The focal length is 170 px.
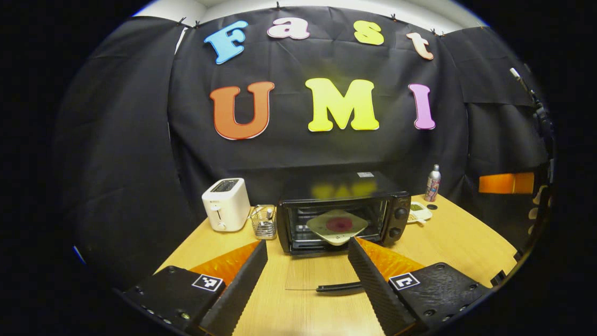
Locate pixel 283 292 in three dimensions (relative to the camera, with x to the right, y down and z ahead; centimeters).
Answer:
(-3.9, 30.7, 27.7)

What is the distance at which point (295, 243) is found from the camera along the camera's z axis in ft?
1.330

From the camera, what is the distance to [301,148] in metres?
0.721

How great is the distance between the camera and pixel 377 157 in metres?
0.731

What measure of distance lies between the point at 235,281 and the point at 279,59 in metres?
0.874

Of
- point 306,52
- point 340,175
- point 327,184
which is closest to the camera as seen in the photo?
point 327,184

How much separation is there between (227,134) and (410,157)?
88.7cm

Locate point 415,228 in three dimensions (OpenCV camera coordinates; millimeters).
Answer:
(381, 228, 430)

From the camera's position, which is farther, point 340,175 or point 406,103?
point 406,103

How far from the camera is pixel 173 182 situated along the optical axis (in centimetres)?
64.2

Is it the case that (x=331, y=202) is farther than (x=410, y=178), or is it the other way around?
(x=410, y=178)

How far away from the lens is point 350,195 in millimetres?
367

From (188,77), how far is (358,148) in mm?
934

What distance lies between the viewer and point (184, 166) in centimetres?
70.6

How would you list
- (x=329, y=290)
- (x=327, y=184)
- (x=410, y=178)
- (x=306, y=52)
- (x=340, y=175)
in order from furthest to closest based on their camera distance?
(x=410, y=178) → (x=306, y=52) → (x=340, y=175) → (x=327, y=184) → (x=329, y=290)

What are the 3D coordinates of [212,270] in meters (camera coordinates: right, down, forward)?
(-0.058, 0.076, 0.083)

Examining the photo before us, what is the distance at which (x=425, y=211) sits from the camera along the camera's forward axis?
491mm

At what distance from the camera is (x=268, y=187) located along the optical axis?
745 millimetres

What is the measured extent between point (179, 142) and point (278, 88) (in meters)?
0.552

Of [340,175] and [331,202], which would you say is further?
[340,175]

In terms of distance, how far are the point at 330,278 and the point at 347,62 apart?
0.956 meters

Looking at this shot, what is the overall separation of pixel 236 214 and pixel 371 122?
705mm

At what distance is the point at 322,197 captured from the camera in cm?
36.8
